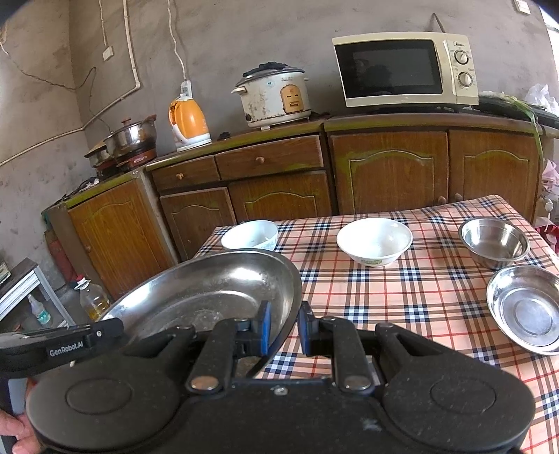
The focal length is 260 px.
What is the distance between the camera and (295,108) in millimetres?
884

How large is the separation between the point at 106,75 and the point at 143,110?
539 mm

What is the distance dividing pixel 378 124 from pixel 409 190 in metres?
0.229

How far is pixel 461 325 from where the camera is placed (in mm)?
314

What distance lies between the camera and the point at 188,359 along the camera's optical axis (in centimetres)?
7.5

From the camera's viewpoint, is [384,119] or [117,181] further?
[117,181]

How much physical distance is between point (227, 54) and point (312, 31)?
46.0 cm

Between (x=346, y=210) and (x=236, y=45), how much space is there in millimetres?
1042

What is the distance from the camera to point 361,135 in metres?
0.705

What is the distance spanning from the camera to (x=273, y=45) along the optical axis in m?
1.009

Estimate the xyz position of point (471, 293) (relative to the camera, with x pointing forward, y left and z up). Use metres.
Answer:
(0.361, -0.333, -0.085)

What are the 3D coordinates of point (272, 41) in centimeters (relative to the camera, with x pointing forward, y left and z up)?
(99.6, 4.1, 100.8)

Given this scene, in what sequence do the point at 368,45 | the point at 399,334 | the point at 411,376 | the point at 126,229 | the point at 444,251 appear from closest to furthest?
the point at 411,376 → the point at 399,334 → the point at 444,251 → the point at 368,45 → the point at 126,229

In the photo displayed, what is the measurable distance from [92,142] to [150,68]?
2.965ft

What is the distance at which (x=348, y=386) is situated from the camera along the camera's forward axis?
0.176 feet

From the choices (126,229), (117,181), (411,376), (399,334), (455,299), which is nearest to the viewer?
(411,376)

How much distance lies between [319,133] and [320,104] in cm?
47.9

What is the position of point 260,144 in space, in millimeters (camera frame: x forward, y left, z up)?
(796, 64, 324)

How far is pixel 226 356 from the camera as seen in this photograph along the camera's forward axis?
0.067 metres

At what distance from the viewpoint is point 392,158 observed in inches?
27.81

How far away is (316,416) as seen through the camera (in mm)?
45

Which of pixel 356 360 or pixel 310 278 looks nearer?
pixel 356 360

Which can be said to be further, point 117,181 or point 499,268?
point 117,181
